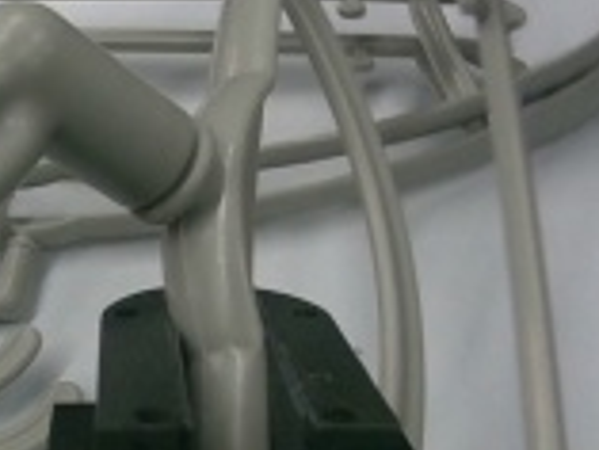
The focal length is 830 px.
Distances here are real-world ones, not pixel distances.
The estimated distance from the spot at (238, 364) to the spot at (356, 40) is 267 millimeters.
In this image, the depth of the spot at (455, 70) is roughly 319 millimeters.
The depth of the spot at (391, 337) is 231 millimeters.
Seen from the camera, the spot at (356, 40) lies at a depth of 337 millimeters.
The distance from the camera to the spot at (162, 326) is 94 millimeters.
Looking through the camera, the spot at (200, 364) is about 87 millimeters away.
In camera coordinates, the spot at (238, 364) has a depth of 86 millimeters.
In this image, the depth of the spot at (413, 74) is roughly 350 millimeters.
